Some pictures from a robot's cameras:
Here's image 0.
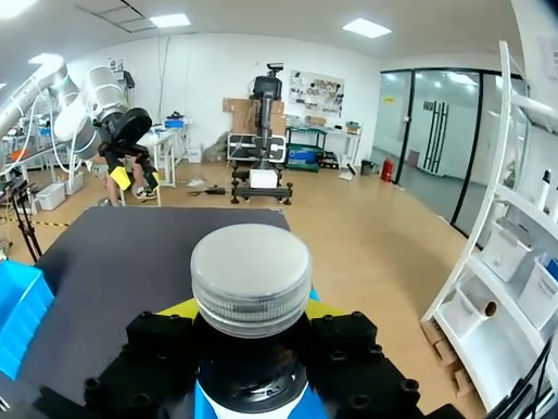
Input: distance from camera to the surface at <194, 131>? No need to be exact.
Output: 4.0 m
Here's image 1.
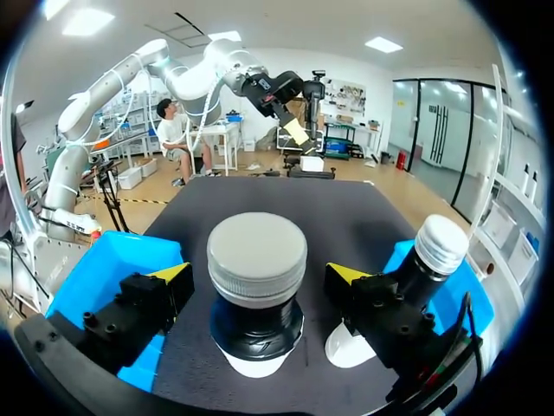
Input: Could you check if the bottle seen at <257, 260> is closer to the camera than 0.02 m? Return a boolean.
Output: false
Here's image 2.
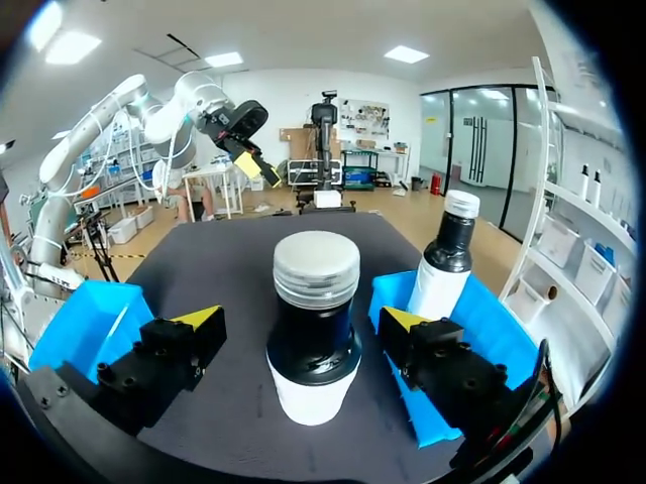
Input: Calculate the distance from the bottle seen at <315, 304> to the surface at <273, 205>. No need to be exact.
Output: 3.1 m
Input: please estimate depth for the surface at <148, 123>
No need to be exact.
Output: 0.3 m
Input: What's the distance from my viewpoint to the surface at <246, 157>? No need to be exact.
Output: 0.3 m
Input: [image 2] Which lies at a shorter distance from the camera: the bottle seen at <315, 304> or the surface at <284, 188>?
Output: the bottle seen at <315, 304>
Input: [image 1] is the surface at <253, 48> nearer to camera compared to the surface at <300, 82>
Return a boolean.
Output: false
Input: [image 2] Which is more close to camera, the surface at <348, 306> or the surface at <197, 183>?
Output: the surface at <348, 306>
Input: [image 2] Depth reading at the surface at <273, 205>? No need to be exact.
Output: 3.1 m
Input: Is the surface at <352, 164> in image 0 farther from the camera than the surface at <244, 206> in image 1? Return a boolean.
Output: true
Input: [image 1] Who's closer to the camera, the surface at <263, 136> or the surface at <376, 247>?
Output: the surface at <376, 247>
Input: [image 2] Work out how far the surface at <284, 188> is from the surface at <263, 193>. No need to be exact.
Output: 0.5 m
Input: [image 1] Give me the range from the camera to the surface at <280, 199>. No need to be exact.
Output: 0.5 m
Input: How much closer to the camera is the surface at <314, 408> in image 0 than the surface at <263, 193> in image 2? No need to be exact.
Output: 3.5 m
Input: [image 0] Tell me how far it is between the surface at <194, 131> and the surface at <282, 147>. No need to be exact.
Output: 1.7 m
